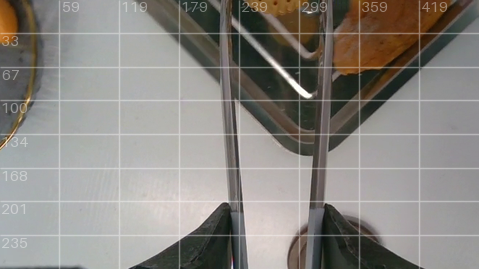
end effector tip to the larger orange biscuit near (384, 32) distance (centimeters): 15.9
